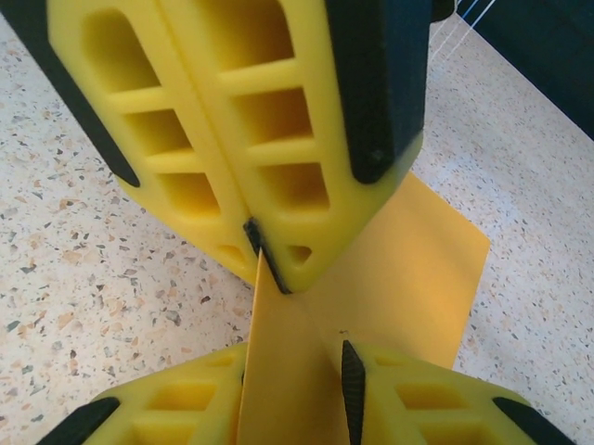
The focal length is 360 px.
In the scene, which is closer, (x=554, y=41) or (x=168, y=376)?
(x=168, y=376)

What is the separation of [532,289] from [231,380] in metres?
0.199

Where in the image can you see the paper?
[408, 250]

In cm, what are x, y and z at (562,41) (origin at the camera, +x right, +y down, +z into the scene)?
(30.1, -21.1, 40.9)

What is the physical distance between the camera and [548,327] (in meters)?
0.192

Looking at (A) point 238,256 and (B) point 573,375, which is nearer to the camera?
(A) point 238,256

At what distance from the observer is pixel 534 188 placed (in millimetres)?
274

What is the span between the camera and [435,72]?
31.8 centimetres

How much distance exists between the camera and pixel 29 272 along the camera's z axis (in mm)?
107

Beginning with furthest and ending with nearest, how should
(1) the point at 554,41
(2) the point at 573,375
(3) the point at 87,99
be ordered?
(1) the point at 554,41, (2) the point at 573,375, (3) the point at 87,99

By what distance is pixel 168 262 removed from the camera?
12.6 cm

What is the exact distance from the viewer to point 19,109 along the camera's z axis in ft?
0.439

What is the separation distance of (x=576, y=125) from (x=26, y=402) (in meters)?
0.519

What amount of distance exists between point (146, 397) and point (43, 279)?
0.067 metres

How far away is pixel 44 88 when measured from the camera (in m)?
0.143

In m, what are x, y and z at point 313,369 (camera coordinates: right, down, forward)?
(0.004, 0.035, 0.088)

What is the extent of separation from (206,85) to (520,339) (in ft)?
0.635

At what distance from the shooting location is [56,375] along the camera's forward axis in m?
0.096
